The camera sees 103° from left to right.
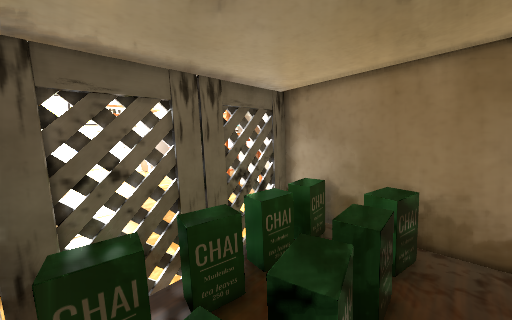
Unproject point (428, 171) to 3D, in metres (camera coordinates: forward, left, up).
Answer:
(0.396, -0.333, -0.022)

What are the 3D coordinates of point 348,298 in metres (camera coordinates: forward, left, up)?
(0.179, -0.081, -0.121)

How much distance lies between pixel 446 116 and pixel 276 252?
39.5cm

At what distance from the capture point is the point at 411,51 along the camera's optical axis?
353mm

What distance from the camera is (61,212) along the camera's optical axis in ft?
0.936

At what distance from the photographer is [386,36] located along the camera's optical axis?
294 mm

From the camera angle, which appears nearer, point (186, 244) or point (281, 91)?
point (186, 244)

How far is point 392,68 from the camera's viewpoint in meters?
0.419

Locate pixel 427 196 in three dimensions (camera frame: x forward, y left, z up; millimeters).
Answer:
(402, -336, -71)

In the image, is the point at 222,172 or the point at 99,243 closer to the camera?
the point at 99,243

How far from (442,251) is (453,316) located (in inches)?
6.67

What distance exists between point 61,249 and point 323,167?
0.532 meters

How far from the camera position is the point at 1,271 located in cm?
24.3

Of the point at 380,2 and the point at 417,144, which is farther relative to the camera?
the point at 417,144

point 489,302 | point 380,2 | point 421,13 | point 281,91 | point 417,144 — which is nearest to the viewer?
point 380,2

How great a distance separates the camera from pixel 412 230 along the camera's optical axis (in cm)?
36.1

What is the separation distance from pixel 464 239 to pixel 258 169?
429 millimetres

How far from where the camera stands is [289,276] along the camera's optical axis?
0.161 metres

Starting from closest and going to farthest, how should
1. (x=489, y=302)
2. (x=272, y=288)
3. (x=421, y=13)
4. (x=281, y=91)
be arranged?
(x=272, y=288), (x=421, y=13), (x=489, y=302), (x=281, y=91)

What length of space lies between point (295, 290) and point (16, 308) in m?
0.350

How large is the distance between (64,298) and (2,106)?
9.08 inches

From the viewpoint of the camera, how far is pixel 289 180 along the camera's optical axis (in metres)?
0.634

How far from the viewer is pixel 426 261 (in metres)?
0.377
